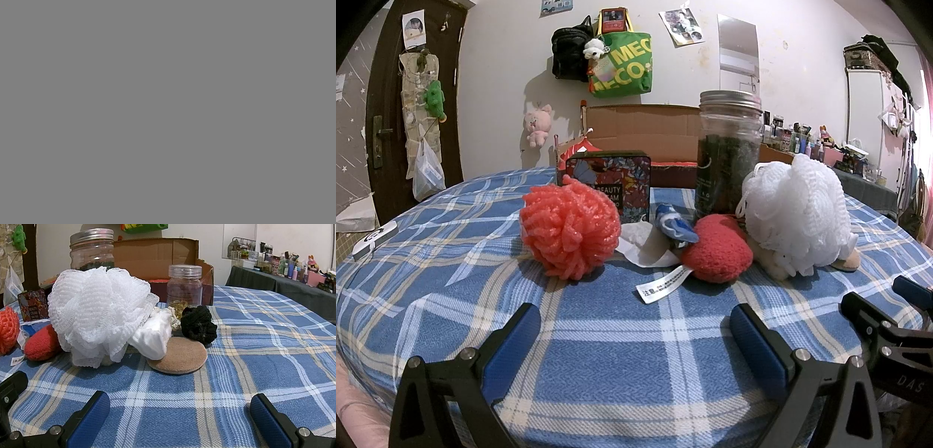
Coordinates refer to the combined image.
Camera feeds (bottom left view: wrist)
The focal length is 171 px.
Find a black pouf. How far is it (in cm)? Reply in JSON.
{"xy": [199, 329], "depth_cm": 16.5}
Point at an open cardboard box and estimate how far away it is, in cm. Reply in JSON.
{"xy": [158, 258], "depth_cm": 48.2}
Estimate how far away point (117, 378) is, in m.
0.130
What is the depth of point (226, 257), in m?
1.232
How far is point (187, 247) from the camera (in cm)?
46.4
